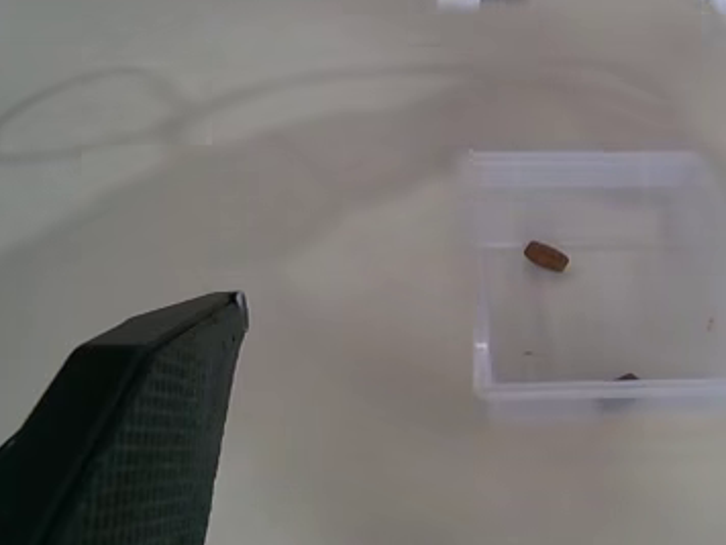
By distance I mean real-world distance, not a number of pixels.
<question>How far from point column 137, row 141 is point column 663, row 211? Reply in plain English.</question>
<answer>Best guess: 256 mm.</answer>
<question>Estimate how far from the lens point column 663, row 211 is. Reply in plain English.</question>
<answer>353 mm.</answer>
<question>Tell me the distance from the viewpoint to point column 151, row 417. Reply in plain English.</question>
<answer>Point column 151, row 417 sits about 76 mm away.</answer>
<question>Distance, point column 225, row 154 to point column 147, row 417? Reply in plain English.</question>
<answer>It comes to 342 mm.</answer>
<question>In the actual world, point column 590, row 335 is how far from point column 156, row 152? Reply in plain English.</question>
<answer>229 mm</answer>
<question>Is it more than 200 mm from the camera to point column 590, row 335?</question>
<answer>Yep.</answer>
